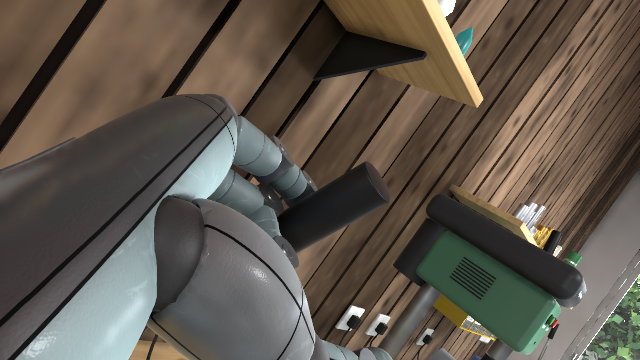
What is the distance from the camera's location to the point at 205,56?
0.593 m

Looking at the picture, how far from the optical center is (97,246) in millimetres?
66

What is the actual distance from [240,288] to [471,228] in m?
0.856

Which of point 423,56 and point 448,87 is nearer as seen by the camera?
point 423,56

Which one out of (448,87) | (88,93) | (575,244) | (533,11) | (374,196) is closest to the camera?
(374,196)

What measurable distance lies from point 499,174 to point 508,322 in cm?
77.5

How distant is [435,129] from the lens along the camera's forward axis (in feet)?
3.437

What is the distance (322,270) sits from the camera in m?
1.020

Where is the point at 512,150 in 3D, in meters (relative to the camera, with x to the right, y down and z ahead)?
(0.695, -0.107, 1.393)

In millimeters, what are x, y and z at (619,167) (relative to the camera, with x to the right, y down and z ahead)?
(1907, -80, 2457)

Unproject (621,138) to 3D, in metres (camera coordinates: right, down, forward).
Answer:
(1.715, -0.236, 2.195)

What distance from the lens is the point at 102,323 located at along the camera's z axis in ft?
0.207

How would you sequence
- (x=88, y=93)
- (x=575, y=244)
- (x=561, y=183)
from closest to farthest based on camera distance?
1. (x=88, y=93)
2. (x=561, y=183)
3. (x=575, y=244)

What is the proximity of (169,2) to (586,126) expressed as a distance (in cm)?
186.9

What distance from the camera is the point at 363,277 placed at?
1.162m

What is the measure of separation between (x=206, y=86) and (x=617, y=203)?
3.229 meters

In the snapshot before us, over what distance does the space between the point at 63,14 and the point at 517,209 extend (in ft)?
3.696

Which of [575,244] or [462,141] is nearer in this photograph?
[462,141]

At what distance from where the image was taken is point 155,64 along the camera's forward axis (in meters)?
0.554

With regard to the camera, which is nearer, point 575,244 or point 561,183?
point 561,183

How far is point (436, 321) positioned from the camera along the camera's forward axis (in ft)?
5.567

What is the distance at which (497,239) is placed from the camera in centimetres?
82.1

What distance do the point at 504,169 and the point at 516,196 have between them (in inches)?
10.36
